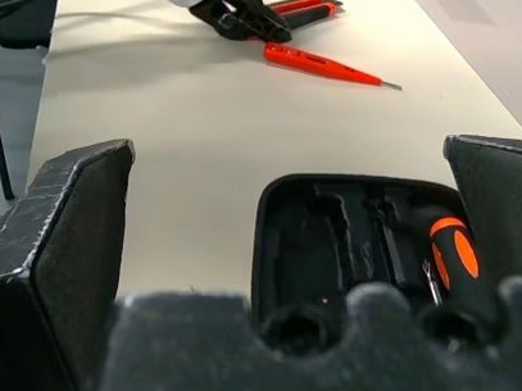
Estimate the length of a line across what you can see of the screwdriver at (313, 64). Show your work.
Real size ~ 12.6 cm
Edge pixels: (264, 50), (401, 90)
Size in pixels = sqrt((401 - 264)**2 + (90 - 50)**2) = 143 px
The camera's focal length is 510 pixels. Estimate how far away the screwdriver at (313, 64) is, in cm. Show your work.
Distance from the camera = focal length * real size / size in pixels = 510 * 12.6 / 143 = 44.9 cm
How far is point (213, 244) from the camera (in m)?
0.285
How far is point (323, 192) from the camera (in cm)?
30.1
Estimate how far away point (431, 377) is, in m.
0.042
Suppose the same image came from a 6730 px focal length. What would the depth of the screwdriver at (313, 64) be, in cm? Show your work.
Distance from the camera = focal length * real size / size in pixels = 6730 * 12.6 / 143 = 593.0 cm
